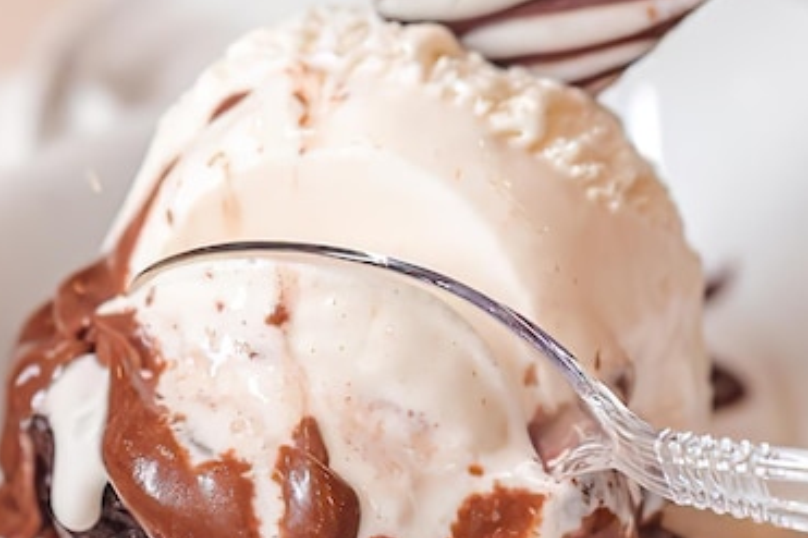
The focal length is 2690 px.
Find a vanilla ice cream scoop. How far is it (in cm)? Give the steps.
Pixel: (427, 205)
Edge pixels: (101, 310), (695, 258)
Span in the image = sqrt((695 - 101)^2 + (310 - 258)^2) = 596 px
True span ≈ 5.7 cm
Distance = focal length * true span / span in the image = 2690 * 5.7 / 596 = 25.7 cm
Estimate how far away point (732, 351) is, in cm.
31.3
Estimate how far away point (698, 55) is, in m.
0.35
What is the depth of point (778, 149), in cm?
33.8
